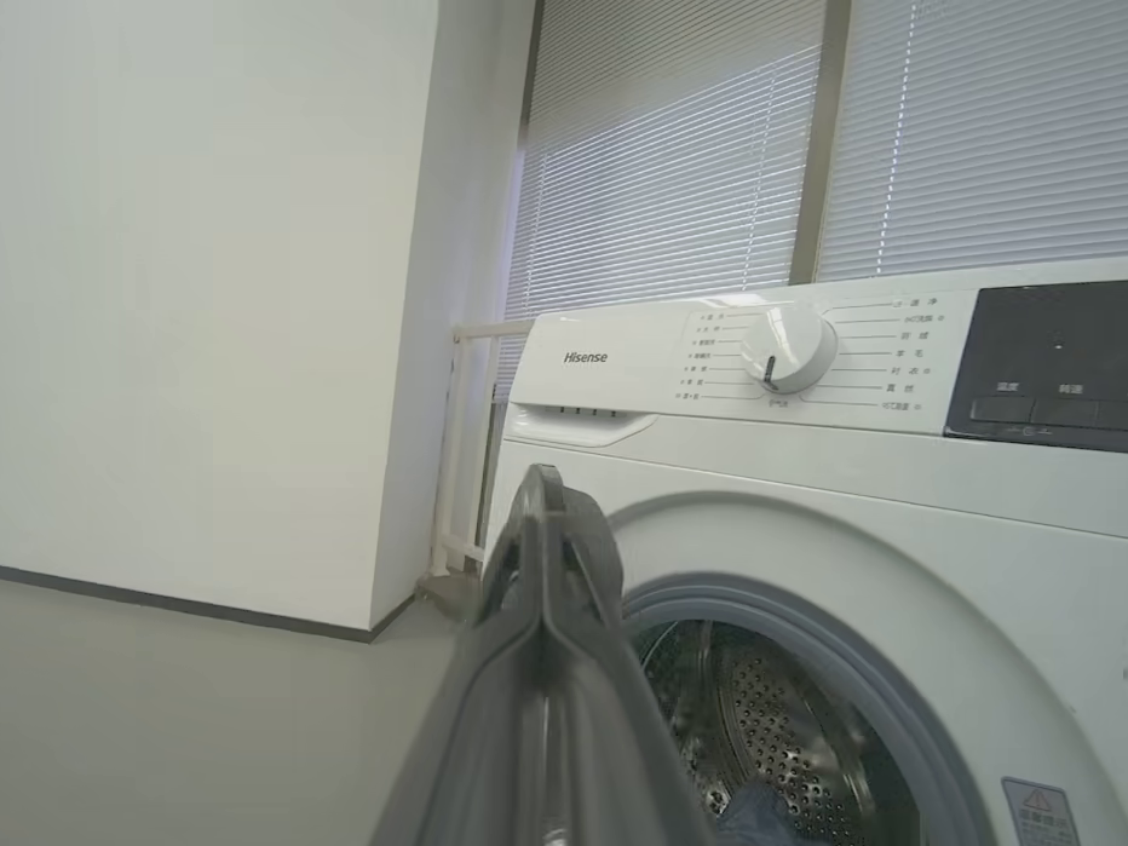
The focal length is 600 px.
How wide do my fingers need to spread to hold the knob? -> approximately 47 millimeters
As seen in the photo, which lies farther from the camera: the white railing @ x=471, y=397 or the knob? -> the white railing
